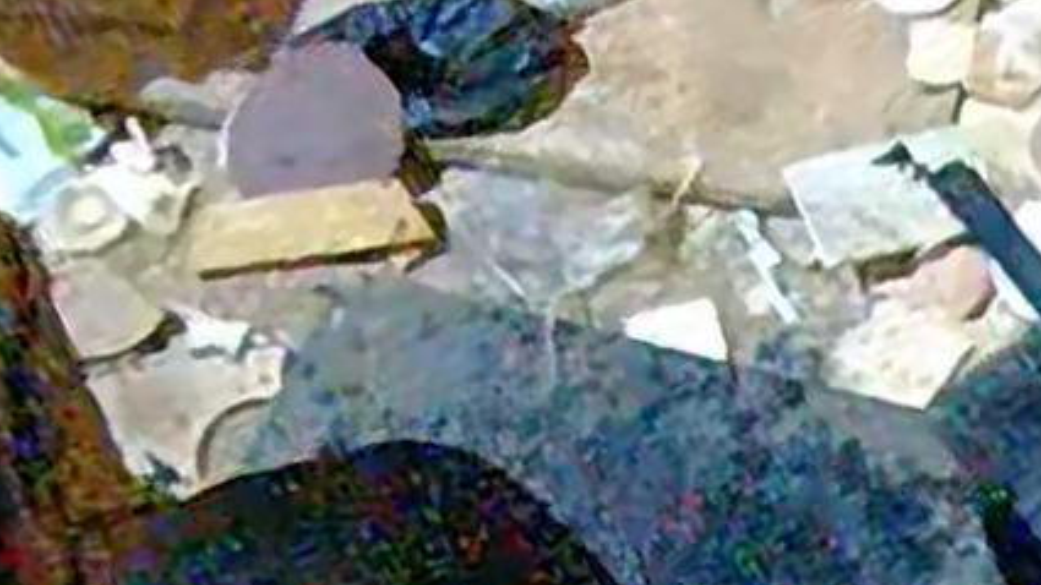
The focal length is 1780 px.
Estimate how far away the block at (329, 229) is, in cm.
91.3
